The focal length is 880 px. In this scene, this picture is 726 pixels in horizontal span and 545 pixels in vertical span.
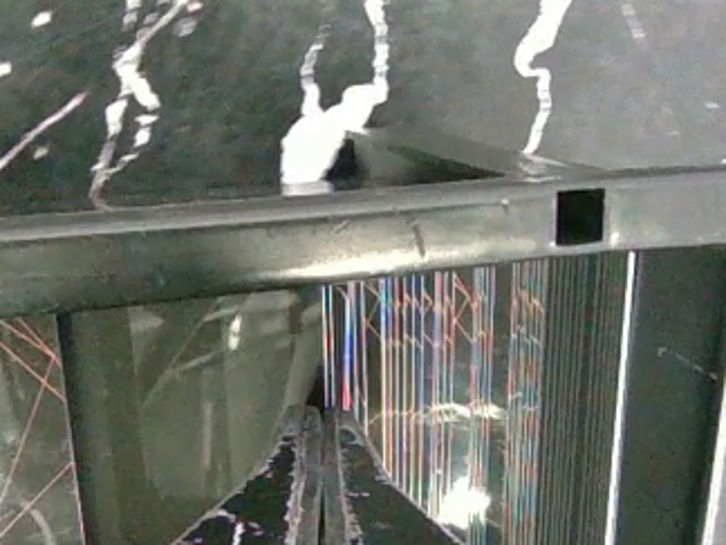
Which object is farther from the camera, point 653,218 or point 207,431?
point 207,431

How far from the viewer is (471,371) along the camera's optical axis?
18.7 cm

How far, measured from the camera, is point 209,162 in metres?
0.17

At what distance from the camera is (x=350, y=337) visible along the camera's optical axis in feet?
0.59

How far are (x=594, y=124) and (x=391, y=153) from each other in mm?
58

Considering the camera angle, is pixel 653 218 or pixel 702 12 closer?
pixel 653 218

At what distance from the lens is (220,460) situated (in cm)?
18.2

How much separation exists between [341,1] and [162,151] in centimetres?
4.5

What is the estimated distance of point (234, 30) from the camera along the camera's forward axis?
16.8 centimetres

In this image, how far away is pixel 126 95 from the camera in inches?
6.47

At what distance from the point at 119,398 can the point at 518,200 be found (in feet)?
0.32

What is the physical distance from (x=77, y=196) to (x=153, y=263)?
7.3cm

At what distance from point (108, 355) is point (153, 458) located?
24 mm

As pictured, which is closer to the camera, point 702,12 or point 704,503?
point 704,503

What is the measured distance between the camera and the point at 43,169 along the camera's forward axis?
0.533ft

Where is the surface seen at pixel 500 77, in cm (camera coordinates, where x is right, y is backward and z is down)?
(2.9, -18.8, -4.1)

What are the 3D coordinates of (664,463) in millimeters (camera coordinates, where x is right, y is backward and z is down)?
(51, -148, 32)

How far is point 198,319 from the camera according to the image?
0.17m

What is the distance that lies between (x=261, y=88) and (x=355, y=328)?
5.1cm

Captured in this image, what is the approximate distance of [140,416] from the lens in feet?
0.57

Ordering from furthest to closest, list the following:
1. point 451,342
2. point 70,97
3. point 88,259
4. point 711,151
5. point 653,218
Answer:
point 711,151
point 451,342
point 70,97
point 653,218
point 88,259

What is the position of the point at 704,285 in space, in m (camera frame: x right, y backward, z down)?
(0.053, -0.137, 0.002)

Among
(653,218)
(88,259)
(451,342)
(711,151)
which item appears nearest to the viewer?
(88,259)
